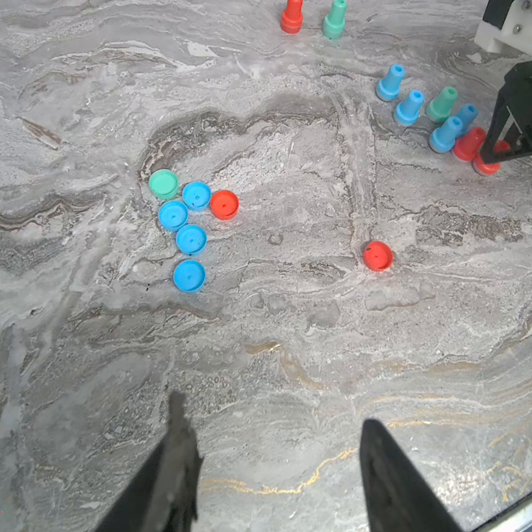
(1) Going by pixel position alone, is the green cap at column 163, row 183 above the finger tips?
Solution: Yes.
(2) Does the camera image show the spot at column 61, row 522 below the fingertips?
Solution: Yes.
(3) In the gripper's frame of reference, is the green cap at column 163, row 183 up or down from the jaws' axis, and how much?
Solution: The gripper should go 3.0 cm down.
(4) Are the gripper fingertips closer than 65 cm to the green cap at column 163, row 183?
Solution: Yes.
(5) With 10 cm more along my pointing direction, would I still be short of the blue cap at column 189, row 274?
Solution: Yes.
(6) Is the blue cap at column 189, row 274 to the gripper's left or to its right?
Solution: Left, I think.
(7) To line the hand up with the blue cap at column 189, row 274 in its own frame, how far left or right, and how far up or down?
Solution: Shift 7.5 cm left and 8.4 cm down.
